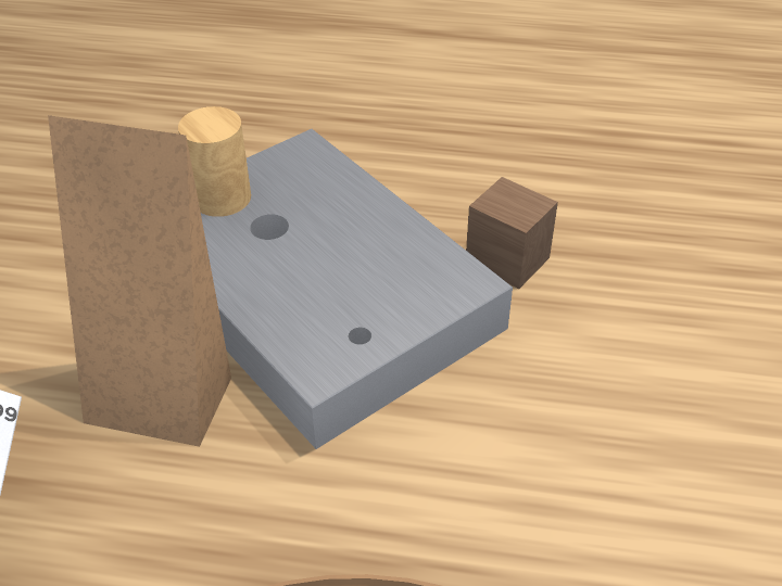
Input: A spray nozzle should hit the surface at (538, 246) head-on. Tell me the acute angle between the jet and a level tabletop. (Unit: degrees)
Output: 0
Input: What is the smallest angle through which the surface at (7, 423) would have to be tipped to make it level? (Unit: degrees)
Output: 37
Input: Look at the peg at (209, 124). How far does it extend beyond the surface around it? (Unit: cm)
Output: 4.2
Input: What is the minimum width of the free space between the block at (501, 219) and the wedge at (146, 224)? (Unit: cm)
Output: 12.7
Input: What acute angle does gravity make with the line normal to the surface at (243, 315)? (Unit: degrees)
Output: 0
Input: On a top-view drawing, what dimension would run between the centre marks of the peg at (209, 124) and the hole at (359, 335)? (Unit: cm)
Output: 11.2
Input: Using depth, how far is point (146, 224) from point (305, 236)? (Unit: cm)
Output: 10.6
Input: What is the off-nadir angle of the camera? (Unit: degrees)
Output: 45
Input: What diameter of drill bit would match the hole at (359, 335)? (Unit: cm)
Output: 1.0
